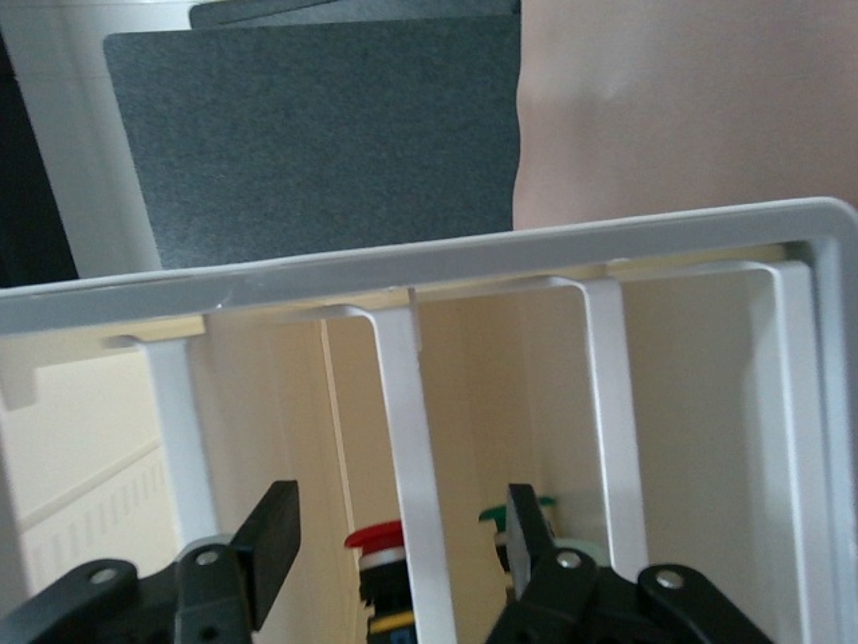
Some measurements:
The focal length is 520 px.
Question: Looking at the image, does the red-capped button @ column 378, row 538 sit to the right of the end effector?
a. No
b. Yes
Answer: a

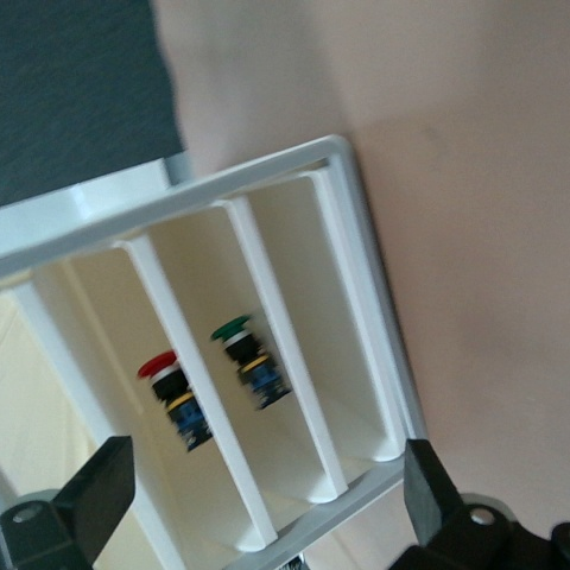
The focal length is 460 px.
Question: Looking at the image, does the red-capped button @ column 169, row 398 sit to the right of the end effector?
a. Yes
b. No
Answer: b

